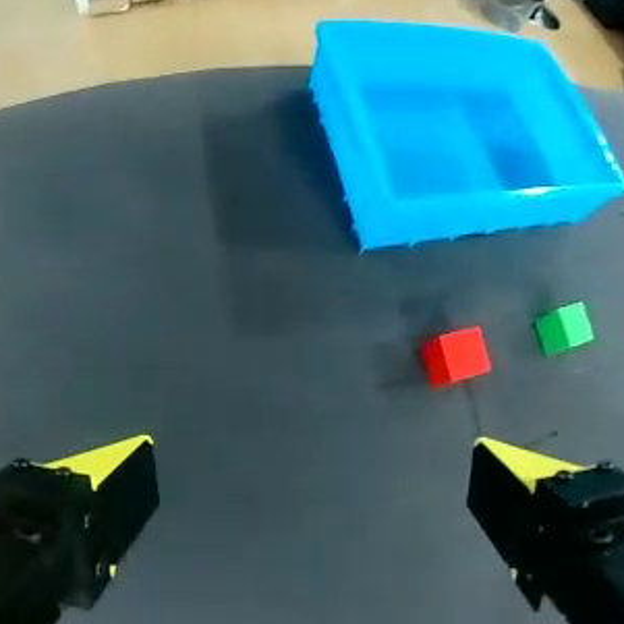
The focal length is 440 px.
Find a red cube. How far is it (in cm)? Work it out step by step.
Position in the image: (455, 357)
Edges: (426, 365), (486, 347)
Size in the image = √((486 − 426)² + (365 − 347)²) = 63 px
Physical size ≈ 3.9 cm
Distance = focal length × physical size ÷ size in the image = 440 × 3.9 ÷ 63 = 27.2 cm
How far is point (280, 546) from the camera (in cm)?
22.2
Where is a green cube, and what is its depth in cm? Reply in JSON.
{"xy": [562, 328], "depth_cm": 27.3}
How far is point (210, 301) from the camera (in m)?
0.266
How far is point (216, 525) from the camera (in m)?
0.220
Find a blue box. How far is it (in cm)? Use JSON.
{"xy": [461, 129], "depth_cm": 35.1}
